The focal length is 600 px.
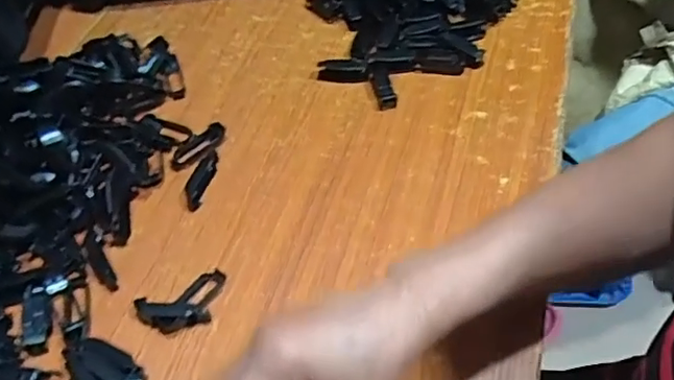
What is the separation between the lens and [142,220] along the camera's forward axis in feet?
1.60

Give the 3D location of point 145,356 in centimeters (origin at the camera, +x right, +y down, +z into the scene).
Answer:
(-13.2, 11.4, 41.1)

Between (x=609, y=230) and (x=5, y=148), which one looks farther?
(x=5, y=148)

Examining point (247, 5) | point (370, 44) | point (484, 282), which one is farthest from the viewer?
point (247, 5)

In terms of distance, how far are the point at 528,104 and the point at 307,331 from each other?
0.33 meters

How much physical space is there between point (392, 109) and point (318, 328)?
276 millimetres

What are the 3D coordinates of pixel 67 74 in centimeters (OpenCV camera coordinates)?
(-24.4, -10.4, 54.0)

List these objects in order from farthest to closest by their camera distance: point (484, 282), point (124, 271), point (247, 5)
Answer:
point (247, 5) > point (124, 271) > point (484, 282)

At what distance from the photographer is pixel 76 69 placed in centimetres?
54.3

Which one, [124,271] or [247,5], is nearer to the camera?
[124,271]

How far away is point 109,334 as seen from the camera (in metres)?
0.42

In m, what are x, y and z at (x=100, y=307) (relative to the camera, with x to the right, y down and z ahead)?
(-0.173, 0.086, 0.438)

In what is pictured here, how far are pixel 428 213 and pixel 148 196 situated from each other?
232 mm

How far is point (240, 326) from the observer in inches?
16.61

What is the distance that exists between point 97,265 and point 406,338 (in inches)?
10.49

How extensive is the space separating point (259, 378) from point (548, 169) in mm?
301

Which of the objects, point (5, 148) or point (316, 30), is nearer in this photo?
point (5, 148)

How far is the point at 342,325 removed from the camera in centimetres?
31.1

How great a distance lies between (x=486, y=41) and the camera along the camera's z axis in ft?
1.91

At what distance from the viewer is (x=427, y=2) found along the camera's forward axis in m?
0.59

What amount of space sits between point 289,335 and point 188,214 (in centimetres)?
21.3

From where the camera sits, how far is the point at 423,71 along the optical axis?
1.851ft

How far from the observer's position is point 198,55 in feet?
1.99
